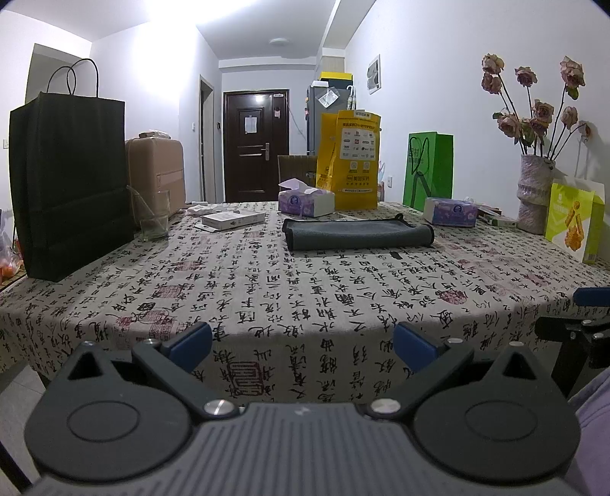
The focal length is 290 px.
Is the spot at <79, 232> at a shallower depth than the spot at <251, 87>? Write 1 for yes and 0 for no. 1
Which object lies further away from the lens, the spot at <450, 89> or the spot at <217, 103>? the spot at <217, 103>
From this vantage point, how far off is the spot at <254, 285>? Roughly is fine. 37 cm
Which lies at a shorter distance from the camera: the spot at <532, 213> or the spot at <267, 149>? the spot at <532, 213>
